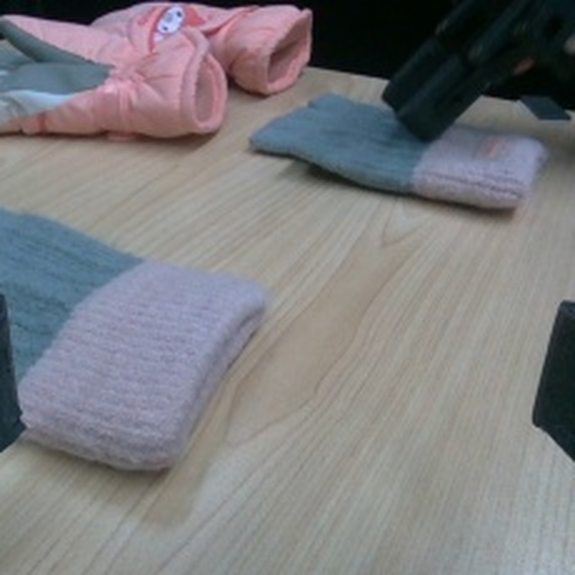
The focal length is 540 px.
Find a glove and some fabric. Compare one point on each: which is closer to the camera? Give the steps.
Glove: at (473, 168), depth ~ 26.8 cm
Fabric: at (133, 328), depth ~ 16.8 cm
Compare the depths: 16.8 < 26.8
Closer to the camera: fabric
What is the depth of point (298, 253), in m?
0.24
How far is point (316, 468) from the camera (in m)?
0.15
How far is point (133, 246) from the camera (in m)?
0.24
